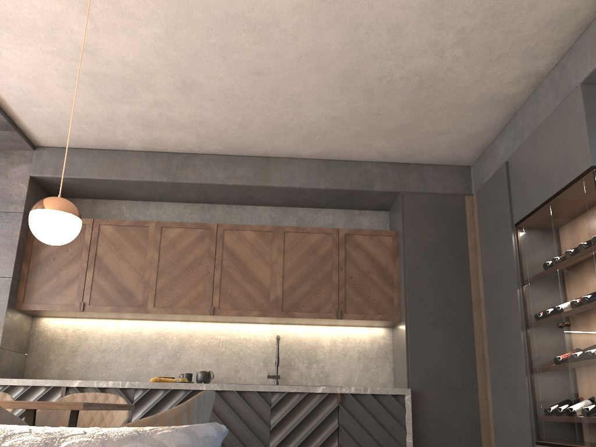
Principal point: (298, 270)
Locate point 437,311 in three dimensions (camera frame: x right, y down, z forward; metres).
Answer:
(1.23, 0.36, 4.51)

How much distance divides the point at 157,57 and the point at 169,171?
53.9 inches

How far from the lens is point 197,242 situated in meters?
4.72

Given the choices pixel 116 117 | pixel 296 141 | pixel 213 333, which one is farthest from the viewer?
pixel 213 333

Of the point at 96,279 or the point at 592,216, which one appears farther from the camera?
the point at 96,279

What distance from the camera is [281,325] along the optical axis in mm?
4908

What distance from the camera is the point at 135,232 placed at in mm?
4712

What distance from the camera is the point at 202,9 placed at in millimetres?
3067

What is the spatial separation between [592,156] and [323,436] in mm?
2745

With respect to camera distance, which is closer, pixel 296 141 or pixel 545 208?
pixel 545 208

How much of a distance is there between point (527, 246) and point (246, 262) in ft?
7.69

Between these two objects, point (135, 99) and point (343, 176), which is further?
point (343, 176)

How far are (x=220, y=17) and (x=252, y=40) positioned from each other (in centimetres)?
26

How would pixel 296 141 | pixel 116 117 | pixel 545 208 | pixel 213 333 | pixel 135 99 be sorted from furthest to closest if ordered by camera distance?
pixel 213 333 → pixel 296 141 → pixel 116 117 → pixel 135 99 → pixel 545 208

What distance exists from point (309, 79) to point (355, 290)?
189 cm

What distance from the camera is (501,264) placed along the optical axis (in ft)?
13.7

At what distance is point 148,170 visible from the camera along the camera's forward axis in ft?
15.5

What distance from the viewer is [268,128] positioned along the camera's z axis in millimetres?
4354

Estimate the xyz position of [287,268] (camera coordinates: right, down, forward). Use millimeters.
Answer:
(-93, -24, 4702)

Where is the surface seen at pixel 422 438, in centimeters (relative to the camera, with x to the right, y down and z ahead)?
(102, 138, 422)

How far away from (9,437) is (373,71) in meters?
3.39

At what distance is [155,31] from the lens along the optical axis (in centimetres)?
325

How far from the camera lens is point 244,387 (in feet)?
13.6
